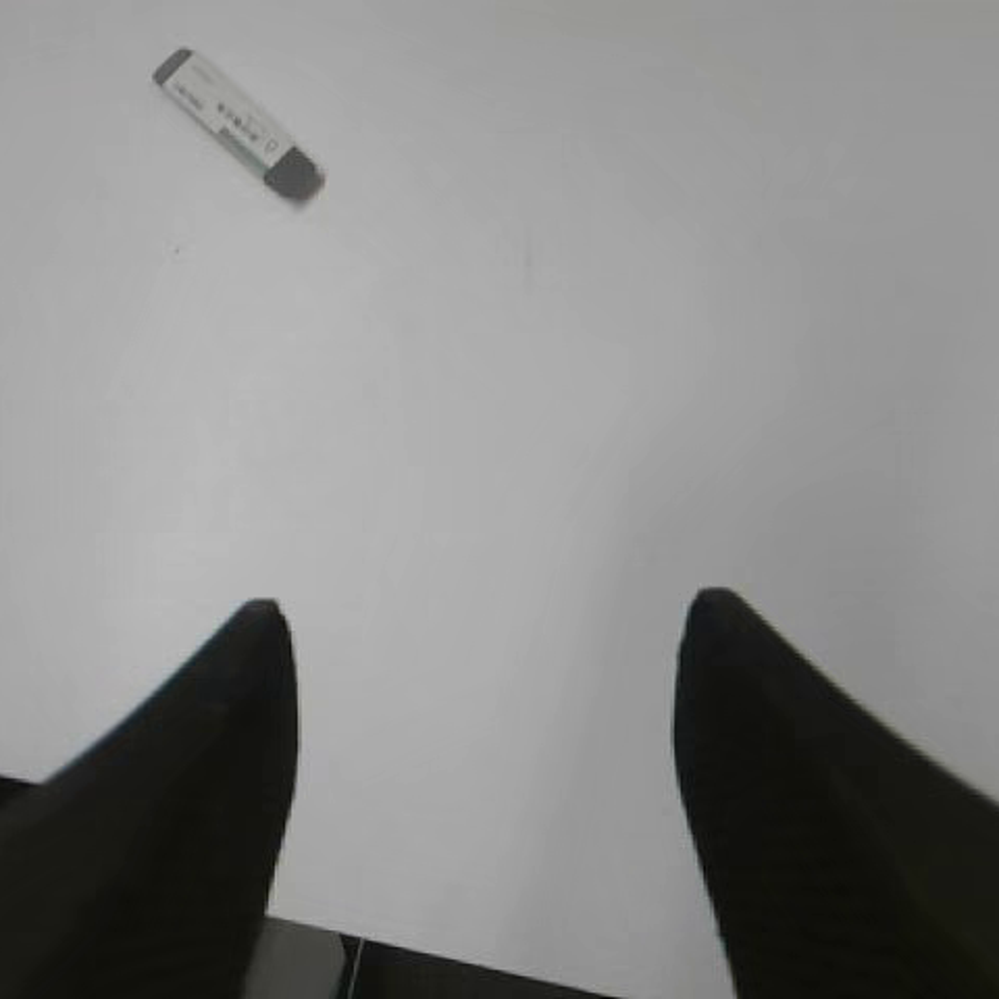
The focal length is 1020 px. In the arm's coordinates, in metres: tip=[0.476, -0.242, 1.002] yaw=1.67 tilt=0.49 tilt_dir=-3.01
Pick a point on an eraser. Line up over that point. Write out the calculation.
Eraser: pixel (242, 125)
Going straight down, the gripper lands at: (489, 579)
Gap right in the image: about -0.079 m
Gap up in the image: about 0.149 m
Image right, in the arm's axes = (cos(yaw), sin(yaw)) = (cos(1.67), sin(1.67)) = (-0.099, 0.995)
Image up, in the arm's axes = (-sin(yaw), cos(yaw)) = (-0.995, -0.099)
Move = gap right * image right + gap up * image up = -0.079 * (-0.099, 0.995) + 0.149 * (-0.995, -0.099) = (-0.140, -0.093) m
Target = tip + move = (0.476, -0.242) + (-0.140, -0.093) = (0.336, -0.335) m
Distance to move = sqrt((-0.140)^2 + (-0.093)^2) = 0.168 m
Lined up to begin with (within 0.02 m)? 0.168 >= 0.02, so no
